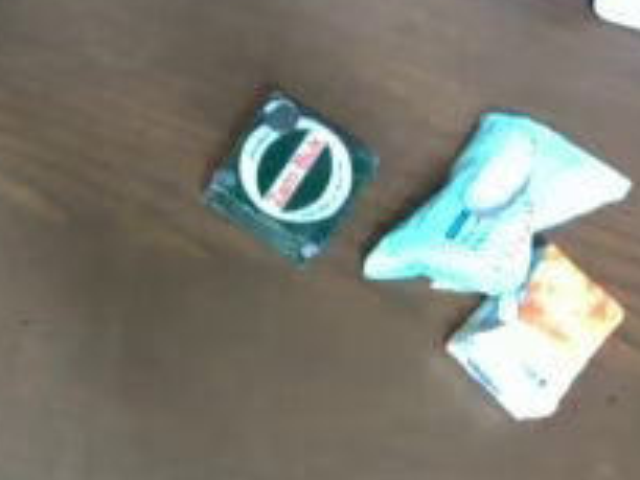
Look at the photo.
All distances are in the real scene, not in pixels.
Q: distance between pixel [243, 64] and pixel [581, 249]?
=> 20.2 centimetres
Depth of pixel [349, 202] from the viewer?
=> 50.7 centimetres
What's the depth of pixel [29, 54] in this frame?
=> 51.0 centimetres
